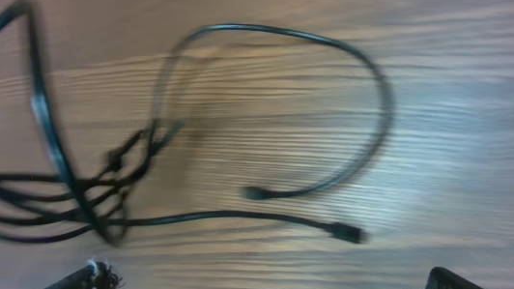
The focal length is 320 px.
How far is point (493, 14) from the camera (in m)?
0.219
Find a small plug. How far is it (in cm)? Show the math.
Pixel: (342, 231)
Opposite edges: (328, 228), (368, 238)
Size in the image = √((368 − 328)² + (238 − 228)²) = 41 px
Physical size ≈ 3.0 cm
Depth = focal length × physical size / size in the image = 320 × 3.0 / 41 = 23.4 cm
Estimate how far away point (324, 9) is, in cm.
26.9
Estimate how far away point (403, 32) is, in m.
0.242
